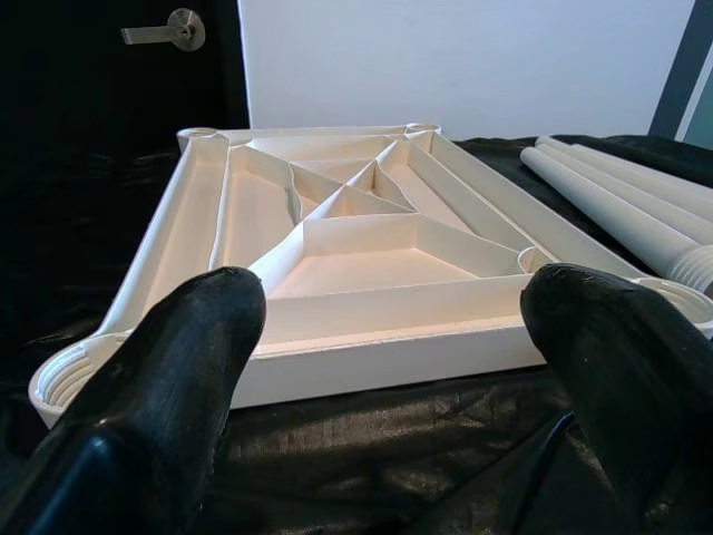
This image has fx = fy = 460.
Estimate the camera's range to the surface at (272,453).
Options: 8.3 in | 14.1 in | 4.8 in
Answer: 8.3 in
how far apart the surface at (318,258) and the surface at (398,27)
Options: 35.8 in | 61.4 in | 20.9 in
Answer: 20.9 in
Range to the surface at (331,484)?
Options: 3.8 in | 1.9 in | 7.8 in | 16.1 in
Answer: 7.8 in
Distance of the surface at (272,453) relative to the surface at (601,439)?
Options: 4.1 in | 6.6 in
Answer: 6.6 in
